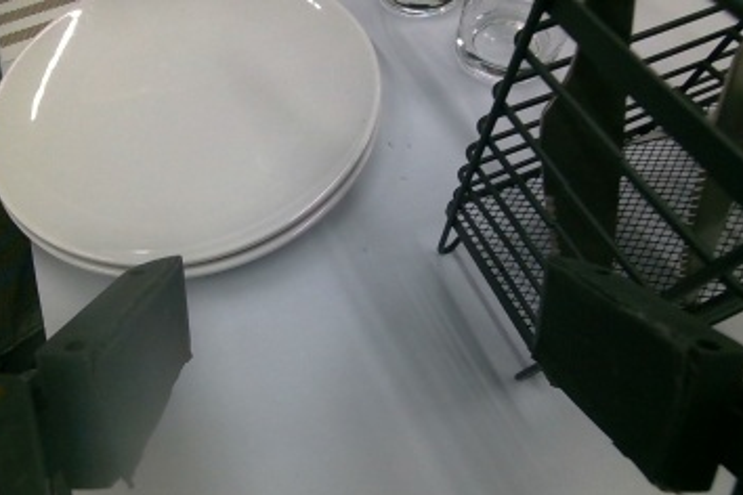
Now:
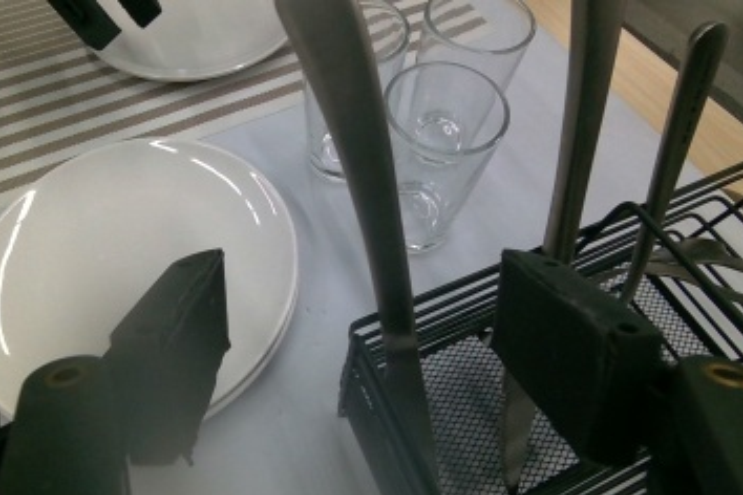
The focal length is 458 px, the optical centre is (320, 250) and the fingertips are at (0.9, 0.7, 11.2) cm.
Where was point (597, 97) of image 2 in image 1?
out of view
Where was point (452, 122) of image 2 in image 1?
out of view
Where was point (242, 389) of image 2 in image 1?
[311, 222]
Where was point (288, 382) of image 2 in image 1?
[372, 218]
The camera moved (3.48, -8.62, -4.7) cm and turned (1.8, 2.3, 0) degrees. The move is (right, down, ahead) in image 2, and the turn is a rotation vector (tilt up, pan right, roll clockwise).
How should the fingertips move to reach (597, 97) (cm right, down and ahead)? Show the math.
In image 1: out of view, so can't triangulate
Depth ≈ 13.5 cm
Right of the camera ≈ 8.3 cm
Down from the camera ≈ -4.6 cm
From the fingertips = (right, down, depth) - fingertips = (8.3, -4.6, 13.5) - (0.9, 0.7, 11.2) = (7.4, -5.3, 2.3) cm
Between the fingers? no
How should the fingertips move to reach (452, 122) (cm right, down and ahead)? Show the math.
In image 1: out of view, so can't triangulate
Depth ≈ 26.3 cm
Right of the camera = (x - centre x) * depth / focal length = (452 - 320) * 26.3 / 458 = 7.6 cm
Down from the camera = (y - centre y) * depth / focal length = (122 - 250) * 26.3 / 458 = -7.4 cm
From the fingertips = (right, down, depth) - fingertips = (7.6, -7.4, 26.3) - (0.9, 0.7, 11.2) = (6.7, -8.1, 15.1) cm
Between the fingers? no
